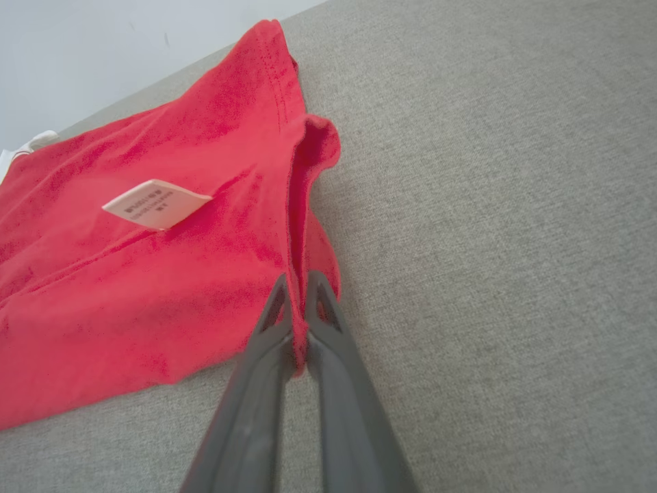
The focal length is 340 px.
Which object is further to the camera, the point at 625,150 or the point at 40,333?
the point at 40,333

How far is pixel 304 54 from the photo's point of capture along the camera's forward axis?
0.273 metres

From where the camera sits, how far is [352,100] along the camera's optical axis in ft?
0.700

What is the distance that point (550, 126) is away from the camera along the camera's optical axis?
16.2cm

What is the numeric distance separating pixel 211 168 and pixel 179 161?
0.035m

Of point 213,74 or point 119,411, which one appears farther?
point 213,74

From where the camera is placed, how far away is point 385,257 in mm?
149

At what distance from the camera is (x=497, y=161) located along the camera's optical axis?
159 mm

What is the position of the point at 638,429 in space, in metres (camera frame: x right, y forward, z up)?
(0.097, 0.099, -0.057)

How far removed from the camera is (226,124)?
233 mm

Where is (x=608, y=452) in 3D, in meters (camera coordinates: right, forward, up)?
(0.088, 0.099, -0.064)

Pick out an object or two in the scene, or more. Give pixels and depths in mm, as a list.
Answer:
- garment [113, 274]: 177 mm
- label [156, 203]: 165 mm

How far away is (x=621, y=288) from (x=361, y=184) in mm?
113

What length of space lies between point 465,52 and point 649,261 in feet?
0.512

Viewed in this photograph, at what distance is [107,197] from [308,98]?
15.2cm

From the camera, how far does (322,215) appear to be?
169 mm

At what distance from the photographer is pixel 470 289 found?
0.437 ft

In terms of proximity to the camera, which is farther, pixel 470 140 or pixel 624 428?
pixel 470 140
